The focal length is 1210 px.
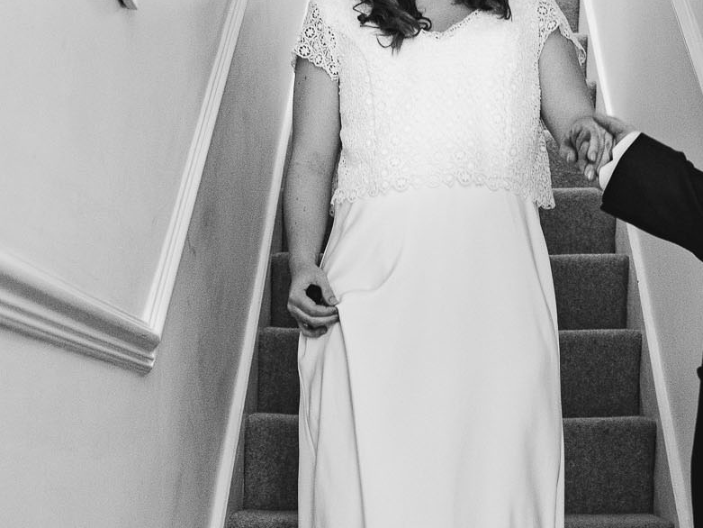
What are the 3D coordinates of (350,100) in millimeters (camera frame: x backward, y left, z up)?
(-2225, 0, 297)

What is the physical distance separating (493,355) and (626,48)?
1.59 meters

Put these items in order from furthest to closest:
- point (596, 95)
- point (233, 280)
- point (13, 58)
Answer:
point (596, 95)
point (233, 280)
point (13, 58)

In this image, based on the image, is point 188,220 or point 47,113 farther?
point 188,220

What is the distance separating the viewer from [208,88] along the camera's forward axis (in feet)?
7.51

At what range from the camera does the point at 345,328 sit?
2069mm

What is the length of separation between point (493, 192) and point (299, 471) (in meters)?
0.64

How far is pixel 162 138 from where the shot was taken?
6.31 ft

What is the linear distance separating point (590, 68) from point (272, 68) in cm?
117

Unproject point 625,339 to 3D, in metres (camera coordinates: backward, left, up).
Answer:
(-2.93, -0.67, -0.18)

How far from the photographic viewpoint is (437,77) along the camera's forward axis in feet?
7.16

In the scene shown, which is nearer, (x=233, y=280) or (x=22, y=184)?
(x=22, y=184)

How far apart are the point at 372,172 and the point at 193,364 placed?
47cm

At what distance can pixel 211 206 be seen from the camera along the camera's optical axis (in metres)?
2.40

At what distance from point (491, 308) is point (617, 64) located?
5.43 ft

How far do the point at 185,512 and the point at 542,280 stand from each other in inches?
29.0

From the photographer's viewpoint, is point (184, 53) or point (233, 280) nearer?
point (184, 53)

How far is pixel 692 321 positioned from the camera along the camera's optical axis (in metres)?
2.40

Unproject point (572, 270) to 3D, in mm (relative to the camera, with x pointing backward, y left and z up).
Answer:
(-3159, -580, -19)

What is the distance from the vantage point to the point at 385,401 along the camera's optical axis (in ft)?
6.74

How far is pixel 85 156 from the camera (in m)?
1.50

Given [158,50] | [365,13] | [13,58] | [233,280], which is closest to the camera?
[13,58]

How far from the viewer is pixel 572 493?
2.69 meters
